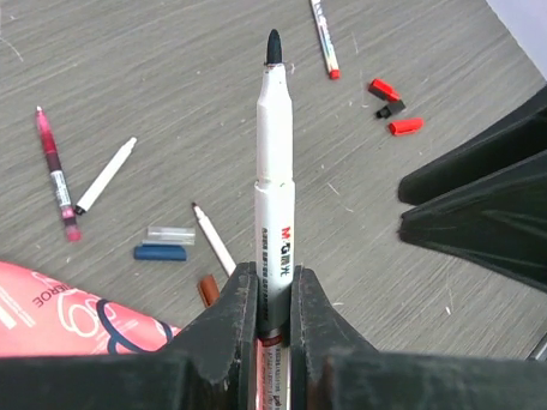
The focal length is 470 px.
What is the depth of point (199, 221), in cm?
41.3
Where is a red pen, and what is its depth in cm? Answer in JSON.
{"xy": [46, 136], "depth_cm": 38.6}
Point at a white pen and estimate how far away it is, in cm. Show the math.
Pixel: (104, 178)
Opposite edges: (77, 213), (135, 137)
Apparent size = √((135 − 77)² + (213 − 137)²) = 96 px
Real size ≈ 8.3 cm
Depth = focal length × real size / apparent size = 470 × 8.3 / 96 = 40.6 cm
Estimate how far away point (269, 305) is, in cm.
12.8
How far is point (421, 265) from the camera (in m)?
0.483
